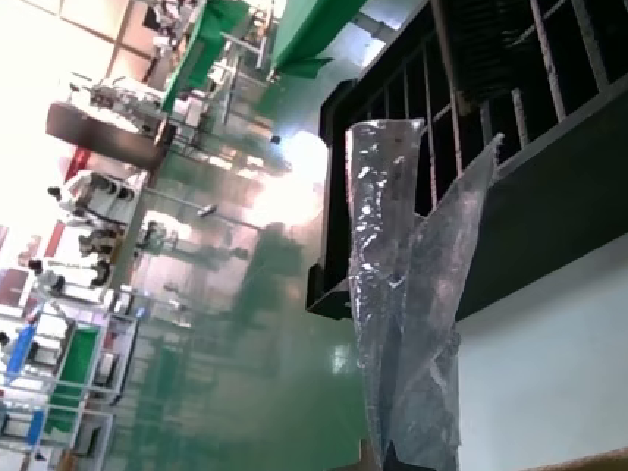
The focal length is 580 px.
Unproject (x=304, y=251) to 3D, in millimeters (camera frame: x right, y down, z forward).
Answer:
(-49, 92, 3289)

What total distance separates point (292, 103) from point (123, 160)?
135.42 inches

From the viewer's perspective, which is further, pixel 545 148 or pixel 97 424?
pixel 97 424

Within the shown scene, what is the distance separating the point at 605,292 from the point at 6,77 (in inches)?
323.74

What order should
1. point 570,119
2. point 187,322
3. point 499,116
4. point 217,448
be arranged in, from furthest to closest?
point 187,322
point 217,448
point 499,116
point 570,119

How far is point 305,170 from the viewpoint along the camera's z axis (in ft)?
12.22

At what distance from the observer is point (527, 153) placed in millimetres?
428

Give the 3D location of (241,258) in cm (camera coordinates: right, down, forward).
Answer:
(-53.2, 17.5, 433.2)

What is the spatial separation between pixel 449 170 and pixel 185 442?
3928 millimetres

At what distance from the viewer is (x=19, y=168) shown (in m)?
7.25

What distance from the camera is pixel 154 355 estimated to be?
19.025 ft

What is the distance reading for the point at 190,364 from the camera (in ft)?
15.24

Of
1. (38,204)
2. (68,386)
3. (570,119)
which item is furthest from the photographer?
(38,204)

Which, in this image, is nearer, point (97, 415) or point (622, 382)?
point (622, 382)

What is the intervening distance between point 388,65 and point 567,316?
386 mm

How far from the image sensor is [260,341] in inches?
136.01

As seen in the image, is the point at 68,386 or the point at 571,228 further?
the point at 68,386

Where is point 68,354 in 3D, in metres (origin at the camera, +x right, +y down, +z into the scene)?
(-2.494, 1.212, 6.005)

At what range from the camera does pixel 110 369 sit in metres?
6.39

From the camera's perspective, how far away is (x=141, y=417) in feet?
17.95

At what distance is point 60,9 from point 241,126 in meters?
3.46

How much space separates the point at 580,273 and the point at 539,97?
0.17 metres

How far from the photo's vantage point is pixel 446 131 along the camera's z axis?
60.7cm
